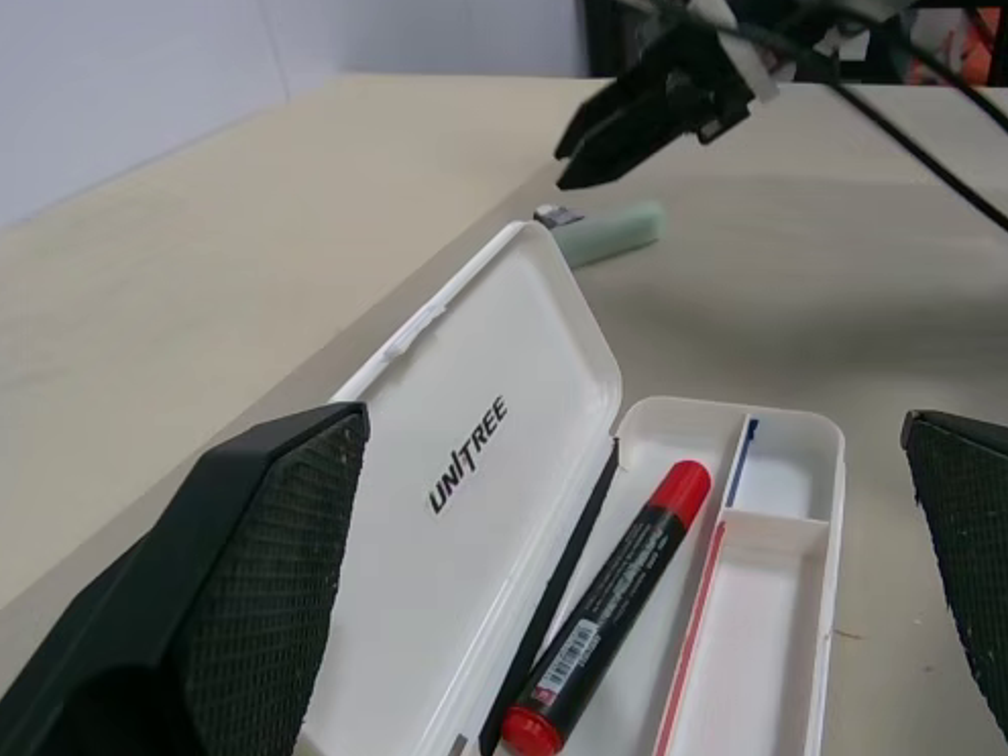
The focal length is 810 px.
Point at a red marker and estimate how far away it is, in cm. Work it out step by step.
Position in the image: (565, 681)
Endpoints: (585, 596), (632, 624)
Size in the image = sqrt((632 - 585)^2 + (624 - 596)^2) = 55 px
Real size ≈ 1.6 cm
Depth = focal length * real size / size in the image = 810 * 1.6 / 55 = 23.6 cm
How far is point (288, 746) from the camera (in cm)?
7.7
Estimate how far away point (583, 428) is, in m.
0.304
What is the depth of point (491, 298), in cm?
26.7
